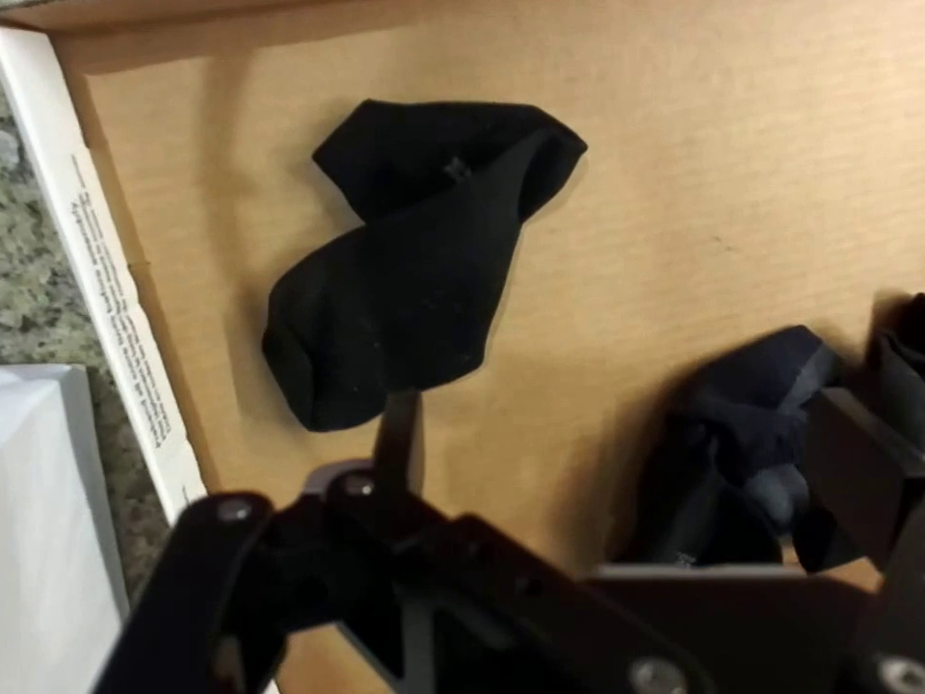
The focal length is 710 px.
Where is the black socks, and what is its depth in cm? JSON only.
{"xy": [405, 290], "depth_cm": 27.6}
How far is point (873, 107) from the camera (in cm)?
31.3
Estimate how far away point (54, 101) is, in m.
0.23
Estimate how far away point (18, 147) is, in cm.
24.2
